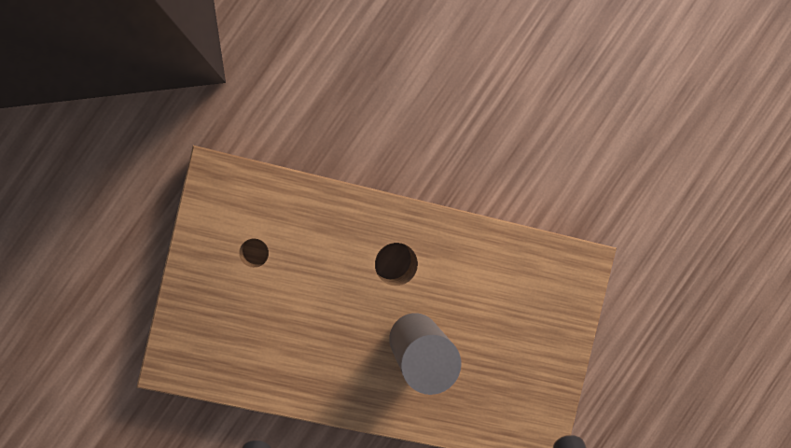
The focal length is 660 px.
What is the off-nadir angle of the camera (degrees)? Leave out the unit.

7

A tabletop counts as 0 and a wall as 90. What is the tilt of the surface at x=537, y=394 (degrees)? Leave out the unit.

0

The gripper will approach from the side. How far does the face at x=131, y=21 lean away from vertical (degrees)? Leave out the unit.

0

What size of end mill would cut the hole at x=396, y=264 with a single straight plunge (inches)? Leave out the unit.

0.5

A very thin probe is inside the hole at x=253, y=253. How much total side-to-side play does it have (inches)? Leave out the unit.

0.3

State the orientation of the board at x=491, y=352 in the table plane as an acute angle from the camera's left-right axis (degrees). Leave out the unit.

14

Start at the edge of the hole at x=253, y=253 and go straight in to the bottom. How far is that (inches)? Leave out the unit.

0.3

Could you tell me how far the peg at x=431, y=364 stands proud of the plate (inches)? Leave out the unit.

1.3

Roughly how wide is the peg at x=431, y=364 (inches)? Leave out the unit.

0.6

